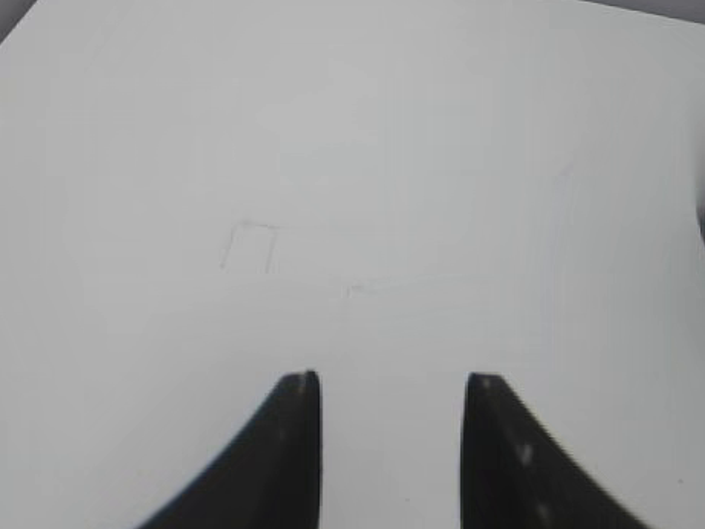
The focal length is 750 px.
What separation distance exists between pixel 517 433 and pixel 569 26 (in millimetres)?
629

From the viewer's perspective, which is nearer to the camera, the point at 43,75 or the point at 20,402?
the point at 20,402

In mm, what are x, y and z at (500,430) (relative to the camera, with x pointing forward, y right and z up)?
(98, 19, -21)

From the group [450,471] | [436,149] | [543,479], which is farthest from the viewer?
[436,149]

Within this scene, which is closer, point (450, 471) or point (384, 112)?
point (450, 471)

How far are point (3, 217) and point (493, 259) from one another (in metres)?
0.29

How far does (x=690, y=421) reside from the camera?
40.9 centimetres

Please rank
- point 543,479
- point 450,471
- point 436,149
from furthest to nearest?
point 436,149 → point 450,471 → point 543,479

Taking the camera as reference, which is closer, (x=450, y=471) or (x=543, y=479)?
(x=543, y=479)

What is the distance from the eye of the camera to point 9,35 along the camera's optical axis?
1.829 ft

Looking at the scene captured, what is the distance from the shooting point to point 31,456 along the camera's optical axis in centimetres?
36.5

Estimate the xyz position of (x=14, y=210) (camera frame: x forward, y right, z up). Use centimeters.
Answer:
(45.7, -20.0, 3.3)

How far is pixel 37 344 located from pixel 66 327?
1.6cm

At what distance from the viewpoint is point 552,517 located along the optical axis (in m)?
0.08

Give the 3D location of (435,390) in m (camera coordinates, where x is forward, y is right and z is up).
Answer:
(0.408, 0.045, -0.068)

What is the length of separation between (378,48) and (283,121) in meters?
0.12

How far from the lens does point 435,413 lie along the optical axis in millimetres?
400

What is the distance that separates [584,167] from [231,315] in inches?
10.90

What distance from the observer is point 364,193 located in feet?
1.63

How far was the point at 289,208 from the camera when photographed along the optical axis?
48.3 cm

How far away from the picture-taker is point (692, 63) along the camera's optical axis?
2.068 feet

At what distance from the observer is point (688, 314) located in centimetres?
45.4

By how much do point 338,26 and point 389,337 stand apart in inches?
12.12
